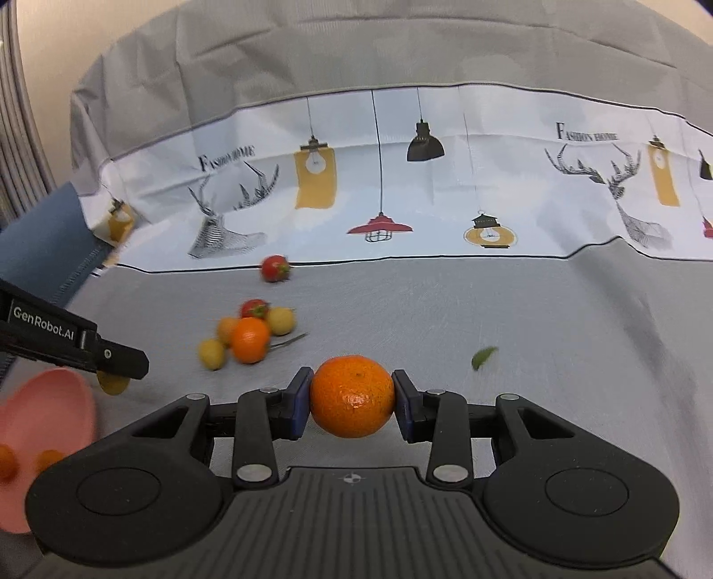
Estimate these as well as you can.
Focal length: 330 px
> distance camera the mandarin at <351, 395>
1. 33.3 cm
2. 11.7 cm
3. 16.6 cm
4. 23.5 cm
2.
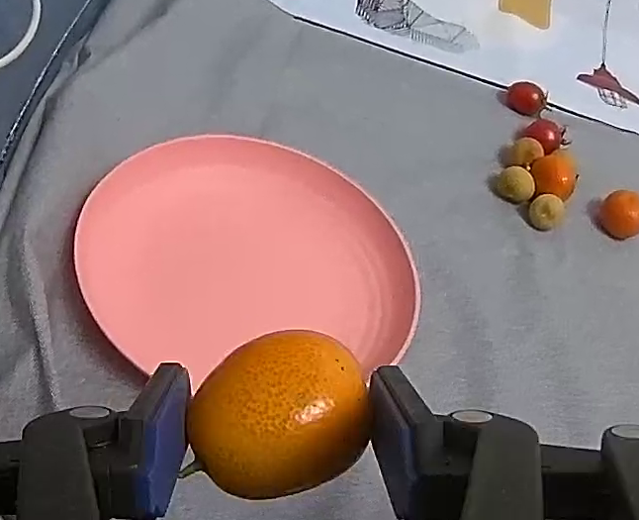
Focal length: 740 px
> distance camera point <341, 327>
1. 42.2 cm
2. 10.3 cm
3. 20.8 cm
1.
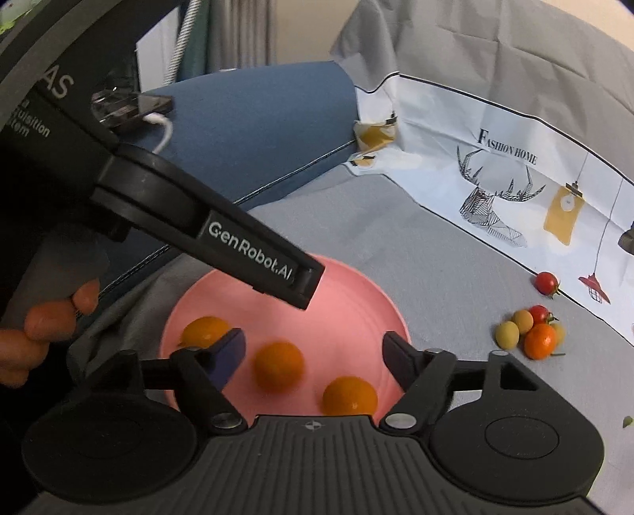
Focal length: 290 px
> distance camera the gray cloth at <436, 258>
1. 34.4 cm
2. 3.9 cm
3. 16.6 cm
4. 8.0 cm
1.
